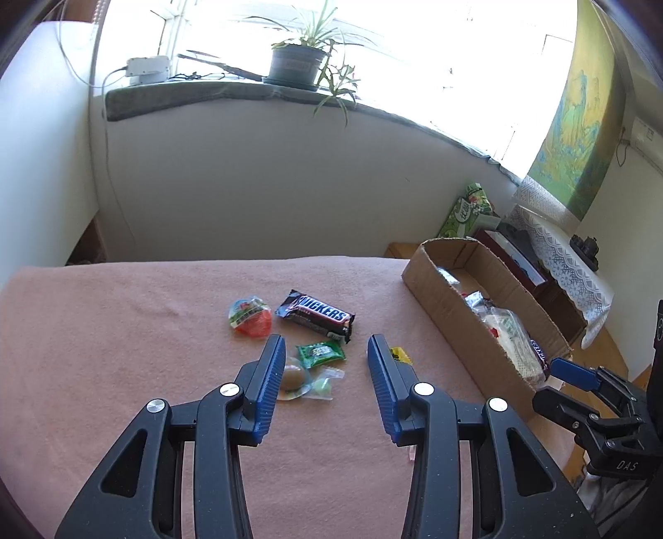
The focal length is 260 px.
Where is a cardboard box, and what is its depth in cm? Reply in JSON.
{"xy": [431, 286], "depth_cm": 28.5}
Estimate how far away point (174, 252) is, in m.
0.65
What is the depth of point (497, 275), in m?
0.35
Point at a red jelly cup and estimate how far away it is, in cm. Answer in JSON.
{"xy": [250, 317], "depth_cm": 22.3}
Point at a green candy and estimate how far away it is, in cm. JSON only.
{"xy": [320, 354], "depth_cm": 22.5}
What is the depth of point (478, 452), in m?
0.06
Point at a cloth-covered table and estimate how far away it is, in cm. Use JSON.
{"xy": [124, 331], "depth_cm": 18.2}
